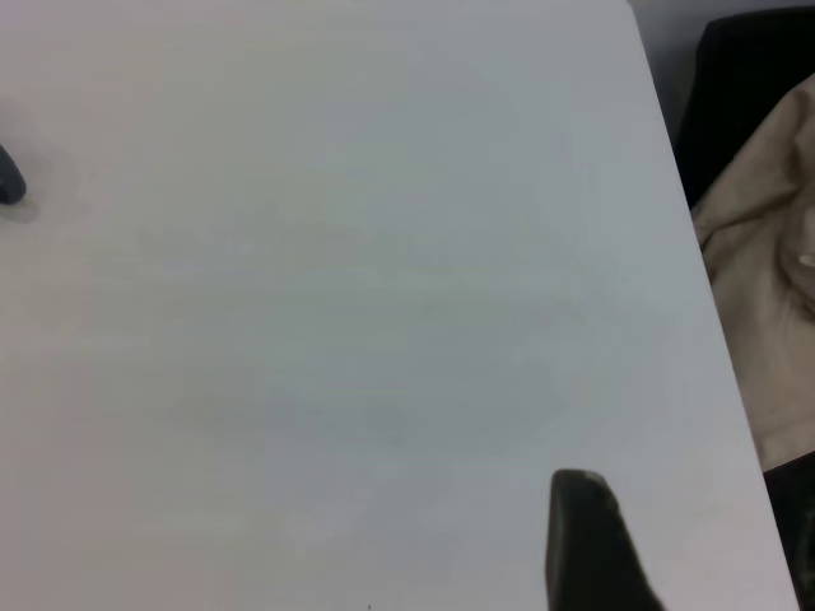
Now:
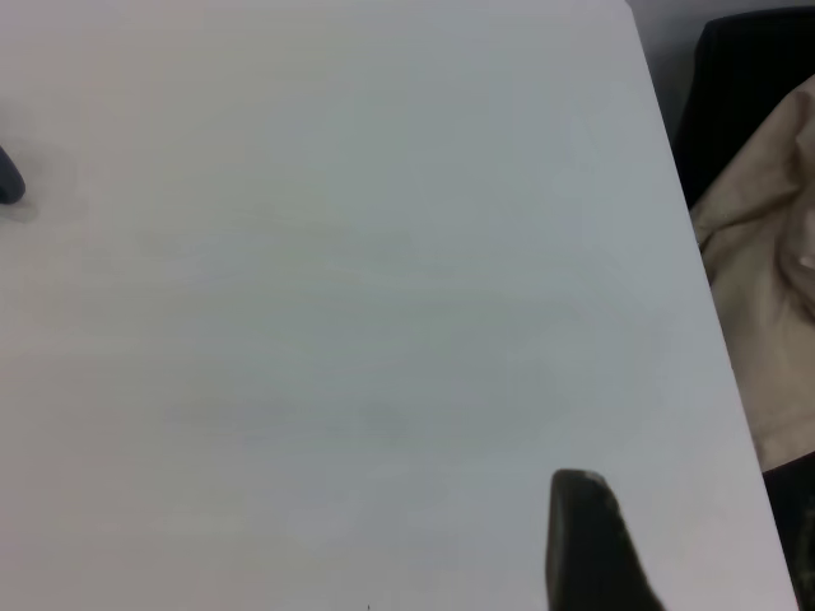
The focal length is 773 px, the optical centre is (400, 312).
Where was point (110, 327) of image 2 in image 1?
[110, 328]
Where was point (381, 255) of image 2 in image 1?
[381, 255]
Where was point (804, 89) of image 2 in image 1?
[803, 88]
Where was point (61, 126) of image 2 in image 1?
[62, 127]
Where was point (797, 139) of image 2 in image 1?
[796, 138]
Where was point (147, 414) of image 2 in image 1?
[147, 414]
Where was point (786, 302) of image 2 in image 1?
[786, 301]
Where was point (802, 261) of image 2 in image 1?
[802, 260]
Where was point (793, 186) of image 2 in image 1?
[792, 185]
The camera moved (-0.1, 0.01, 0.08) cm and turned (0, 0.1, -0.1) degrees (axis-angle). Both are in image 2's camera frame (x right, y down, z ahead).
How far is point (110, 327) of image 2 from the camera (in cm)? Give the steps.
Match in image 1: (110, 328)
Lens distortion: small
Without the rotation = (110, 328) rotated by (0, -0.1, 0.1) degrees = (108, 328)
Disparity in x = 108 − 110 = -2 px, too small to triangulate
Depth ≈ 52.2 cm
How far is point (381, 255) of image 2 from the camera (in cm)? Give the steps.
Match in image 1: (381, 255)
Lens distortion: small
Without the rotation = (381, 255) rotated by (0, -0.1, 0.1) degrees = (380, 255)
Disparity in x = 380 − 381 = -1 px, too small to triangulate
Depth ≈ 56.8 cm
